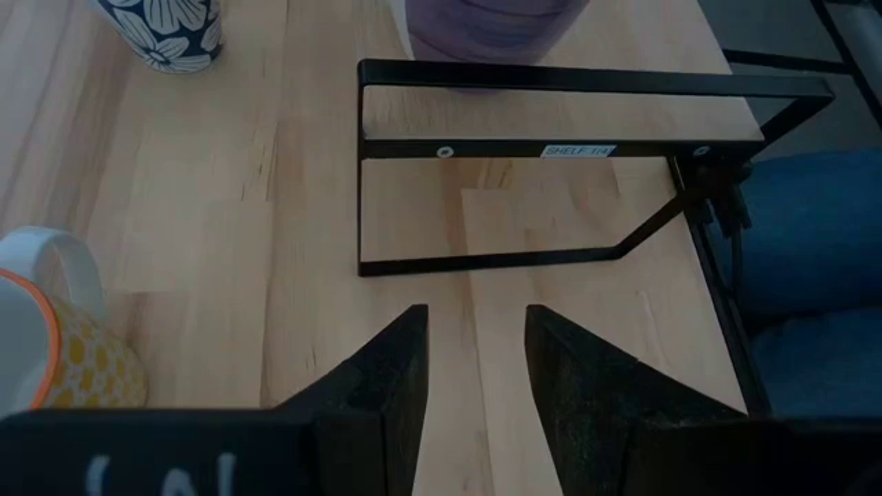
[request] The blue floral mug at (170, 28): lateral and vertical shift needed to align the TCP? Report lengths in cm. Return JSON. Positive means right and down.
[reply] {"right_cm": -19.8, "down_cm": -9.7}
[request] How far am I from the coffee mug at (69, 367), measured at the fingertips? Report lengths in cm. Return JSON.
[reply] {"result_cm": 17.0}
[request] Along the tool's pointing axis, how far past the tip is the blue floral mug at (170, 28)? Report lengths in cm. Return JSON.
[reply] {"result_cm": 23.8}
